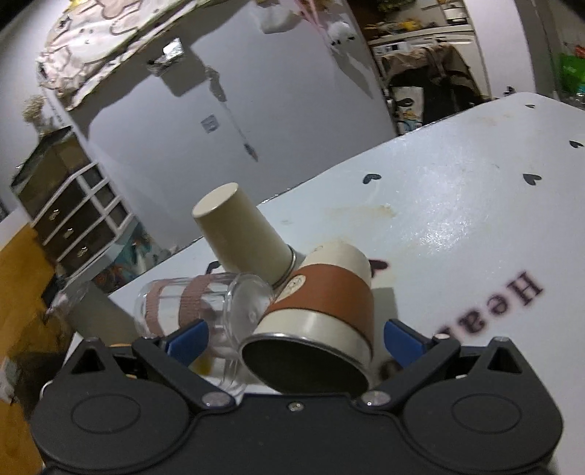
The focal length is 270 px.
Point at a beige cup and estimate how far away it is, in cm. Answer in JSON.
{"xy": [240, 234], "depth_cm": 25.2}
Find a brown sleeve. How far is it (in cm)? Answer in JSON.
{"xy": [321, 310], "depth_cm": 13.6}
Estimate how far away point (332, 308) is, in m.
0.139
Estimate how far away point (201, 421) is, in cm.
4.8
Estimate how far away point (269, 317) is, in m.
0.144
